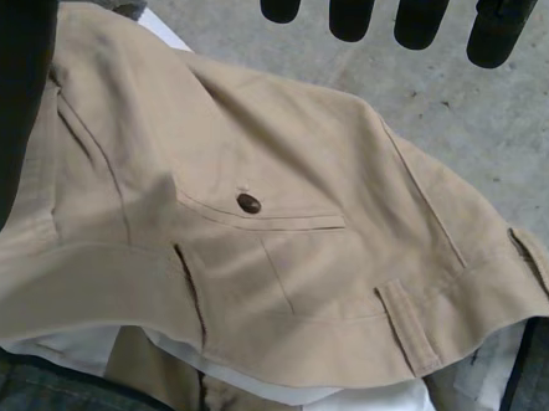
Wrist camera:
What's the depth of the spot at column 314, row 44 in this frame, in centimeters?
around 64.3cm
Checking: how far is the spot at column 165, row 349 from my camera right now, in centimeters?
around 20.1cm
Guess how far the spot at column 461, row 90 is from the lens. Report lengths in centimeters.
around 56.9cm
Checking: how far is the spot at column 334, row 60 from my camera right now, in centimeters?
around 63.3cm
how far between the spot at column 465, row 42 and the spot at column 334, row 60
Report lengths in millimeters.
around 156mm
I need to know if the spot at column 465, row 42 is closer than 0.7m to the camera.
yep
